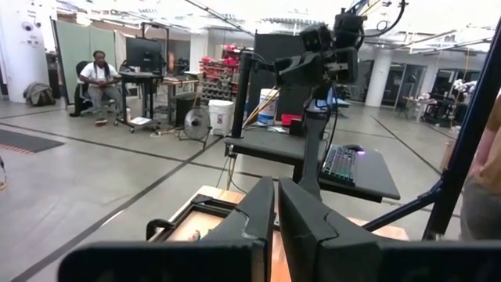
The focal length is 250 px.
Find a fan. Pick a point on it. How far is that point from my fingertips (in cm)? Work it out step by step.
Where the fingertips would meet: pixel (276, 188), depth ≈ 11.0 cm
Fan: pixel (197, 128), depth ≈ 404.0 cm
Ahead = object depth − fingertip depth = 404.0 − 11.0 = 393.0 cm
Right of the fingertips ≈ -88.3 cm
Down from the fingertips ≈ -26.7 cm
Straight-line distance = √(ahead² + right² + down²) = √(393.0² + (-88.3)² + (-26.7)²) = 403.7 cm
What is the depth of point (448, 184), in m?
0.633
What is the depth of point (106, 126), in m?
4.346
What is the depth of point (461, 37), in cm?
462.9
